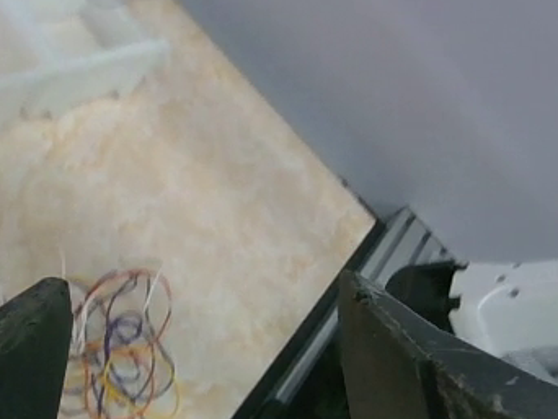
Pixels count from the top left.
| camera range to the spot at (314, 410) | 560 millimeters |
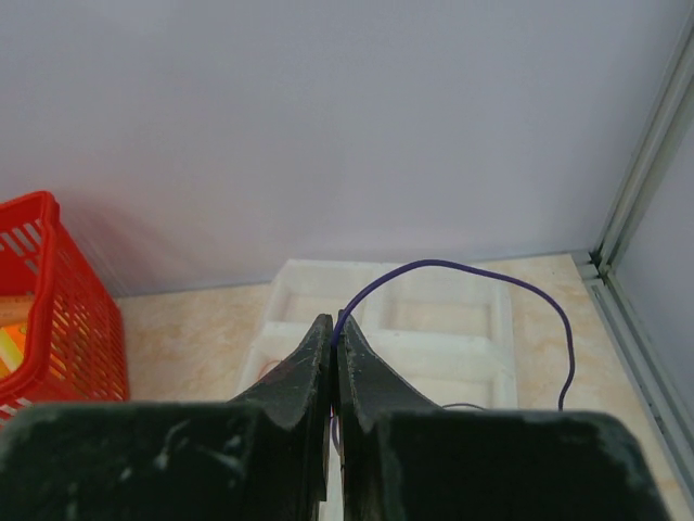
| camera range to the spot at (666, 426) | 490 millimeters |
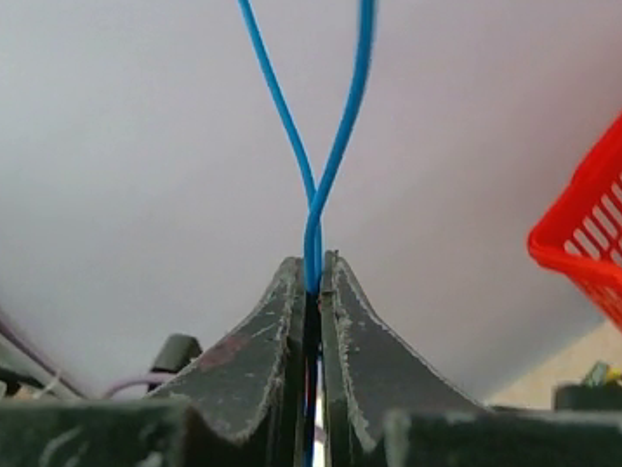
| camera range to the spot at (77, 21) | 669 millimeters |
